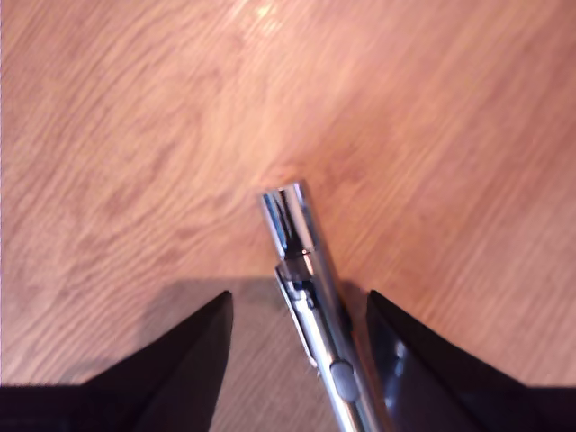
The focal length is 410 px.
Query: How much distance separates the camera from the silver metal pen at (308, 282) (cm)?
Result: 13.0 centimeters
